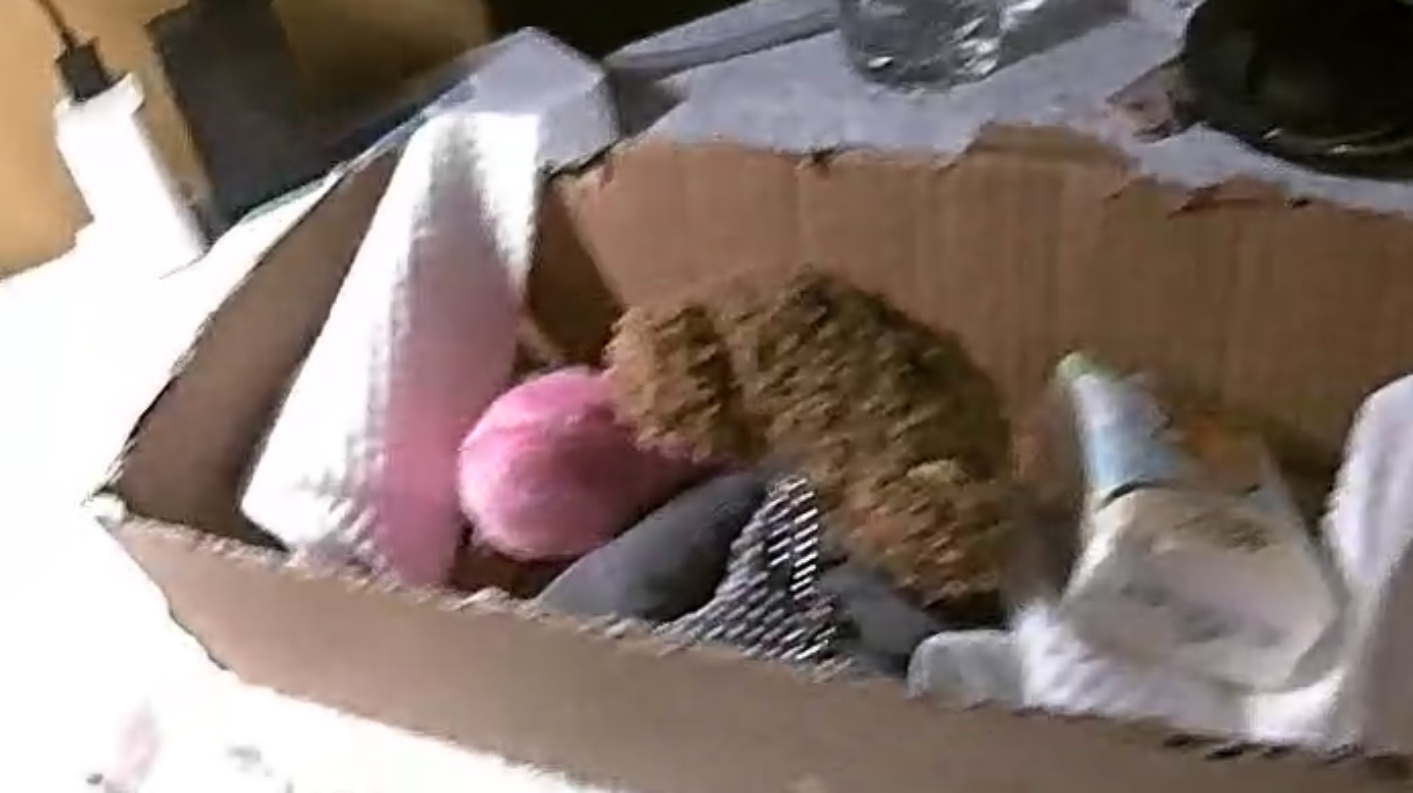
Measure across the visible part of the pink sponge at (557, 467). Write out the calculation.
Physical span: about 3.4 cm
Opposite edges: (503, 392), (610, 541)
Span in pixels = sqrt((610 - 503)^2 + (541 - 392)^2) = 183 px
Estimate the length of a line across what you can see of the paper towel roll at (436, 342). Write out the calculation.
Physical span: about 4.4 cm
Opposite edges: (331, 310), (513, 366)
Span in pixels = sqrt((513 - 331)^2 + (366 - 310)^2) = 190 px
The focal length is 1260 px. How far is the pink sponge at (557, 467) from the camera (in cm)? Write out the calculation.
Depth = focal length * physical span / span in pixels = 1260 * 3.4 / 183 = 23.4 cm
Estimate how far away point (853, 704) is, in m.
0.170
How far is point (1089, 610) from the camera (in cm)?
19.9
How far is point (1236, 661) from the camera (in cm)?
19.5
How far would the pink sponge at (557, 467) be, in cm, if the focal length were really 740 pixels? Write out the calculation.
Depth = focal length * physical span / span in pixels = 740 * 3.4 / 183 = 13.7 cm
